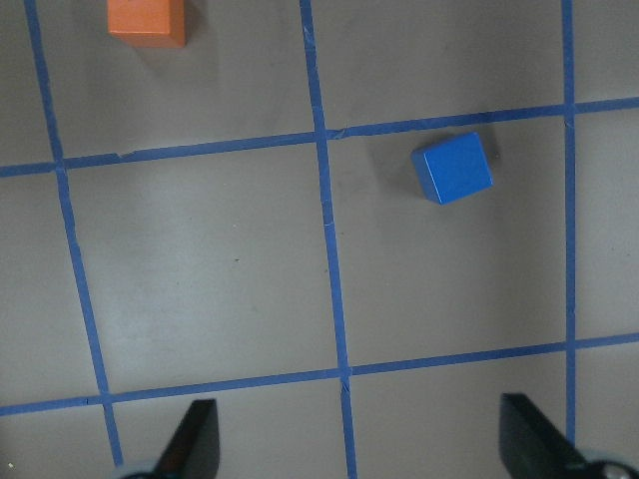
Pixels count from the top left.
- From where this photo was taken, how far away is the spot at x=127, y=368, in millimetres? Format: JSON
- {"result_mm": 471}
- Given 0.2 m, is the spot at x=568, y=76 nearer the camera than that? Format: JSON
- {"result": false}
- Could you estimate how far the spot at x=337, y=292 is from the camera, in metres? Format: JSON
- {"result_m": 0.465}
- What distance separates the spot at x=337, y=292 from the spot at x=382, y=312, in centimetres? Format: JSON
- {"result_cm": 5.0}
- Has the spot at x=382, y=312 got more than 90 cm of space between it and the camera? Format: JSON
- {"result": false}
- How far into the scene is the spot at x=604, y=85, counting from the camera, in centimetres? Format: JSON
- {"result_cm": 43.7}
